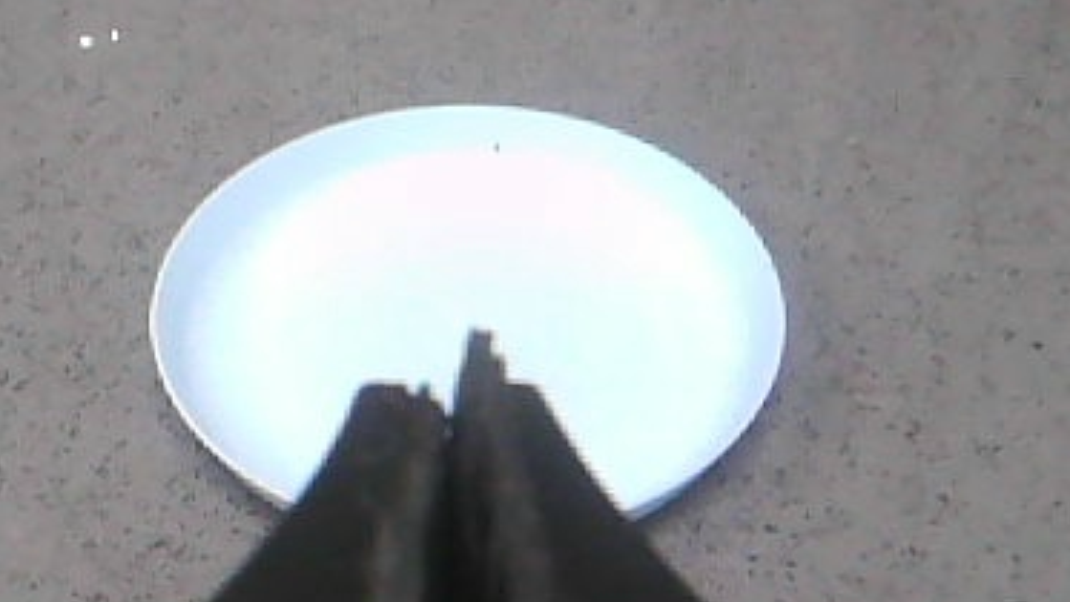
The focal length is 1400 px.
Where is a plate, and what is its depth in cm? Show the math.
Position in the image: (342, 268)
Edge pixels: (154, 297), (784, 317)
Apparent size = √((784 - 154)² + (317 - 297)²) = 630 px
Actual size ≈ 18.4 cm
Distance = focal length · actual size / apparent size = 1400 · 18.4 / 630 = 40.9 cm
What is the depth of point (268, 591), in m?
0.083
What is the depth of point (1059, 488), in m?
0.378
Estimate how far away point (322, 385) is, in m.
0.409
